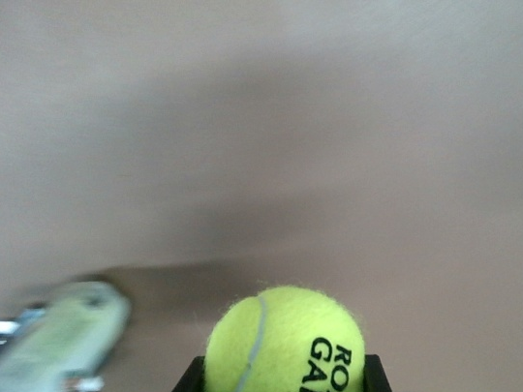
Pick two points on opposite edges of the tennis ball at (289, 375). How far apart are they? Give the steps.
True size ≈ 5.6 cm
Endpoints: (205, 375), (362, 375)
Size in pixels = 362 − 205 = 157 px
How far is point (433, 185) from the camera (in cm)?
35.0
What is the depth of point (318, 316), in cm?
13.3
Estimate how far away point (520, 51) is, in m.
0.295
